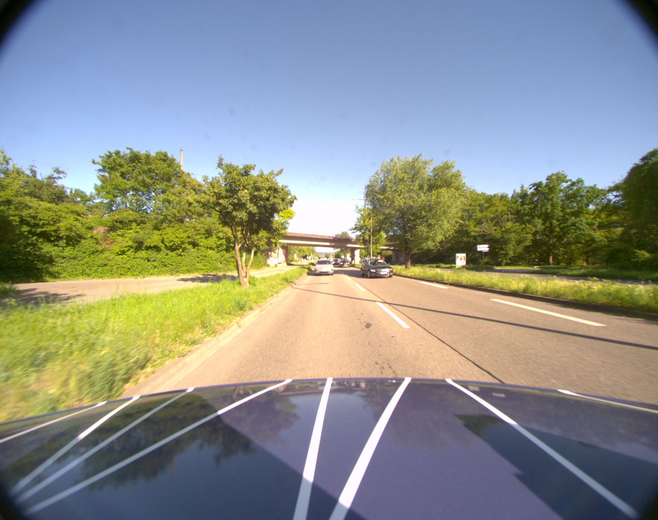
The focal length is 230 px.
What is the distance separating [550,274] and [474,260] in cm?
2249

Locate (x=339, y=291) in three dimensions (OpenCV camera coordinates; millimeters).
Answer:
(454, 1471, 11825)

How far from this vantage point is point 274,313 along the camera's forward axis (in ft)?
24.4

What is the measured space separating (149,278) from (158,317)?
1420cm

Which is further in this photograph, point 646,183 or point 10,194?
point 646,183

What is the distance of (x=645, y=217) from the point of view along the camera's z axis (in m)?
19.4

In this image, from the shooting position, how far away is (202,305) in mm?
7059

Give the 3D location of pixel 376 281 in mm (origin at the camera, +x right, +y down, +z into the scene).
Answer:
(3265, 1341, 16478)

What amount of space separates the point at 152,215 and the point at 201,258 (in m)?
4.90

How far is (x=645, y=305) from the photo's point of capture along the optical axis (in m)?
5.65

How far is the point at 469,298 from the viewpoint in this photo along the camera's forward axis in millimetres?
8962

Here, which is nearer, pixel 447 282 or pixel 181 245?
pixel 447 282

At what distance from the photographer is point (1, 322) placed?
4599 mm

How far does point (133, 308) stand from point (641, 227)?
3381cm

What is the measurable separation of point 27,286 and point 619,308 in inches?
911

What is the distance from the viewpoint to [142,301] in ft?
24.1

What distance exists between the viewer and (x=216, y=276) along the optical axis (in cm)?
1915

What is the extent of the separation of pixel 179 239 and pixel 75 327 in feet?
52.1

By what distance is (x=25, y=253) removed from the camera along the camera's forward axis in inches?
527

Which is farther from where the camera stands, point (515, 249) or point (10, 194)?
point (515, 249)

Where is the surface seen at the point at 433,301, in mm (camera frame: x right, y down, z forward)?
(3948, 1481, 8794)

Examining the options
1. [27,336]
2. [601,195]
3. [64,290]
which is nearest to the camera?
[27,336]

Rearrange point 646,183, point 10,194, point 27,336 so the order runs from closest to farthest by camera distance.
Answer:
point 27,336, point 10,194, point 646,183
